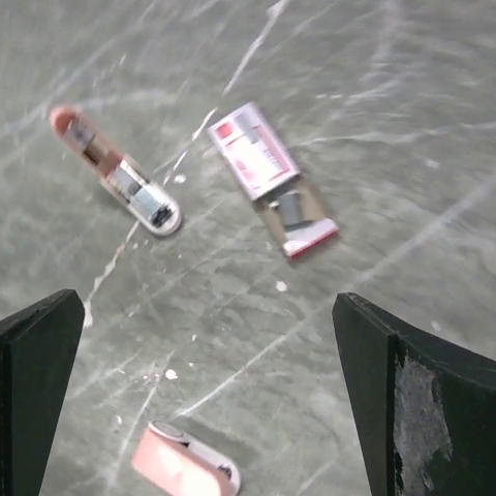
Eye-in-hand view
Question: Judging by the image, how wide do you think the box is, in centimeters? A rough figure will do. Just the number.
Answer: 4

